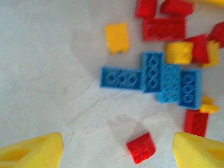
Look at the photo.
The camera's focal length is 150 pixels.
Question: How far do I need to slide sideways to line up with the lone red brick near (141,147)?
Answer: About 4.0 cm right.

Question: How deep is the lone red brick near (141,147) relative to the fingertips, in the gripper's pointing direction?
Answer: 10.0 cm.

